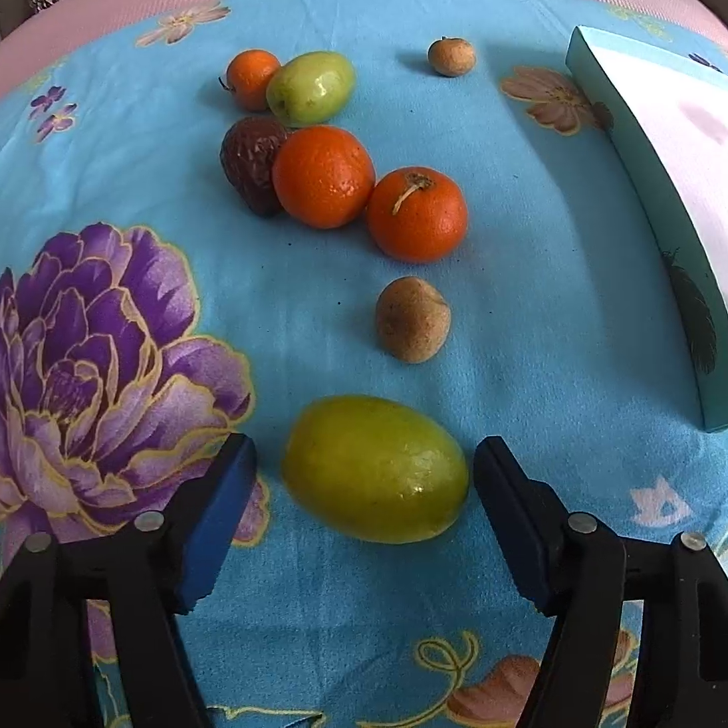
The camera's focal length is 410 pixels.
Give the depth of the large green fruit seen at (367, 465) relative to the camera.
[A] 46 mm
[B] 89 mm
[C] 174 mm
[B] 89 mm
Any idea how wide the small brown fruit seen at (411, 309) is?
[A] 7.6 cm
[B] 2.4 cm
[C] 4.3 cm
[B] 2.4 cm
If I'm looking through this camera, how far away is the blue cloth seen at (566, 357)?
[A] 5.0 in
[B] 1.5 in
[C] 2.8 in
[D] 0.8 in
[A] 5.0 in
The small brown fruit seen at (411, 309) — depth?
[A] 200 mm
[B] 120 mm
[B] 120 mm
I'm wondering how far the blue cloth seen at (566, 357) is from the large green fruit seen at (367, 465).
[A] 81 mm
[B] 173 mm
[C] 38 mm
[A] 81 mm
